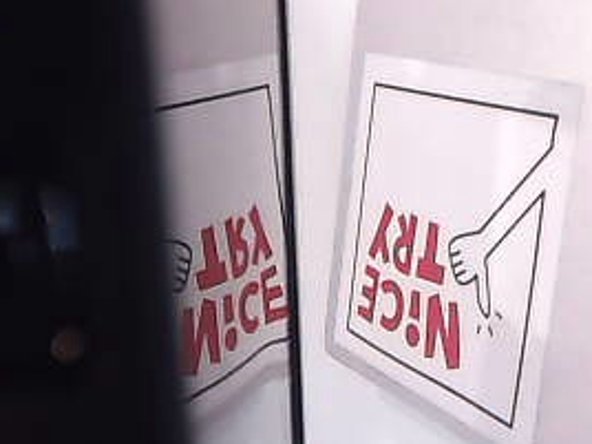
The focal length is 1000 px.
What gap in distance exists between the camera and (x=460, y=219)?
10.24 inches

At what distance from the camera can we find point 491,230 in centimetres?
25.0

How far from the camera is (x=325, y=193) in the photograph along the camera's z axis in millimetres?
340

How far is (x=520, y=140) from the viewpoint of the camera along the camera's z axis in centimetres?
24.0

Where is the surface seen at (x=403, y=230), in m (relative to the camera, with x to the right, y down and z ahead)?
(0.030, 0.003, 0.283)

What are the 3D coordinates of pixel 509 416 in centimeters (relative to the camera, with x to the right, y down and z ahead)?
(5.2, 4.8, 24.5)

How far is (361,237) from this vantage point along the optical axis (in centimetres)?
30.2

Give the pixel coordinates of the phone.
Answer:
[3, 215]

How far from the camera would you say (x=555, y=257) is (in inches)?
9.07

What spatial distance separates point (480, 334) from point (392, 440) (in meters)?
0.082

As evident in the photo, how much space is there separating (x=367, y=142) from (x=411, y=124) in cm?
2.2

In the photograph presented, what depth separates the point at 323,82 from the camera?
0.359 metres

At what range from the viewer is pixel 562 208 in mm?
228
